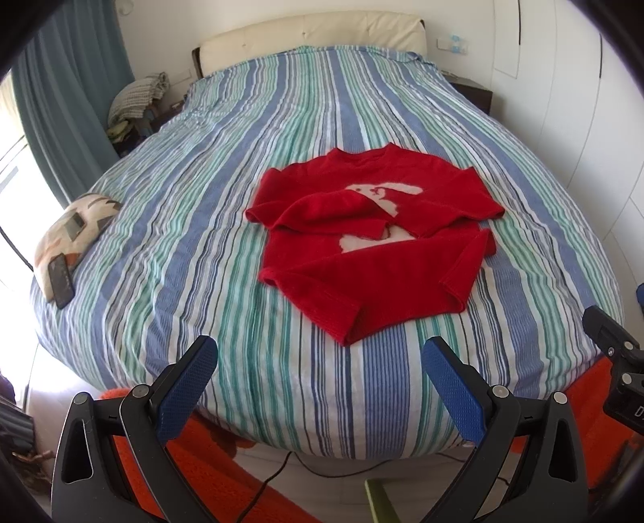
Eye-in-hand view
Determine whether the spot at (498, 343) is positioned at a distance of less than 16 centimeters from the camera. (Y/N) N
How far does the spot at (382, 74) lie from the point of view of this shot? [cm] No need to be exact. approx. 103 centimeters
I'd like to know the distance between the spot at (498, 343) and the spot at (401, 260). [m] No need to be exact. approx. 0.17 meters
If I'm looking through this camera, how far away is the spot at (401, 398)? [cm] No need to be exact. approx. 24 centimeters
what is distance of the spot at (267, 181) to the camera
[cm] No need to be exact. approx. 43 centimeters
